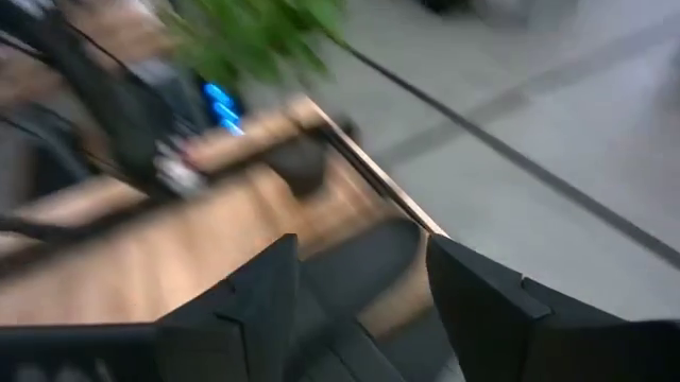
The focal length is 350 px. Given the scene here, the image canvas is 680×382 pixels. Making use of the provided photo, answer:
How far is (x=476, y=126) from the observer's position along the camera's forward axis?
81.52 inches

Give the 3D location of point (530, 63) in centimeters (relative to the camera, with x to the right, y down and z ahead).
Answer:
(138.2, -90.7, 246.4)

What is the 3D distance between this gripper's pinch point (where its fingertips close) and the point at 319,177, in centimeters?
52.6

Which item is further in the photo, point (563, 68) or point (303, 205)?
point (563, 68)

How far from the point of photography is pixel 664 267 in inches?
53.28

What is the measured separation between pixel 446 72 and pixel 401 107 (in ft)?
1.756

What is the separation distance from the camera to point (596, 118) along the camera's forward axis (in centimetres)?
198.8

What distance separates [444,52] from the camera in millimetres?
2728

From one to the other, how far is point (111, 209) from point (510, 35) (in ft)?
10.104

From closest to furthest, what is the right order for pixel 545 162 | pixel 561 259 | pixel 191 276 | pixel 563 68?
1. pixel 191 276
2. pixel 561 259
3. pixel 545 162
4. pixel 563 68

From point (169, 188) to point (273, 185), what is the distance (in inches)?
7.85

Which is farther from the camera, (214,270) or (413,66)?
(413,66)

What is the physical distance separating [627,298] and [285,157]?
1461mm

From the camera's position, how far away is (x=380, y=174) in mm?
638

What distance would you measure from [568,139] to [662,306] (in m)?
0.955

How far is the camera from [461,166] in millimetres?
1873

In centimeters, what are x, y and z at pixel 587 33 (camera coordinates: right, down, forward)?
(191.9, -120.3, 263.8)

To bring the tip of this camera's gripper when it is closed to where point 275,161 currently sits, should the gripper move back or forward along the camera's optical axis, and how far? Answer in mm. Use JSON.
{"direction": "forward", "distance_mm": 483}

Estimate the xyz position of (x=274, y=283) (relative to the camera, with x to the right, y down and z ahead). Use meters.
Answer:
(-0.014, 0.021, 0.076)

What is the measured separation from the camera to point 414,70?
2600mm

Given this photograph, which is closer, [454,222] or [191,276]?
[191,276]

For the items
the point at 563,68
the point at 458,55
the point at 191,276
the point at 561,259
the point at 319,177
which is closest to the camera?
the point at 191,276

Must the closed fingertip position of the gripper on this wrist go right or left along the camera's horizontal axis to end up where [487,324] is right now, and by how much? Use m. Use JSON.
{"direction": "right", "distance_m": 0.021}

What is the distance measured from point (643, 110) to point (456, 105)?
1.037 meters

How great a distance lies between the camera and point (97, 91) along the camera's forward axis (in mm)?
525

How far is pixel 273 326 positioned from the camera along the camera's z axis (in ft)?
0.253

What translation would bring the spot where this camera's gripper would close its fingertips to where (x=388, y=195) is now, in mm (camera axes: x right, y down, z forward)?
(77, -6, 506)
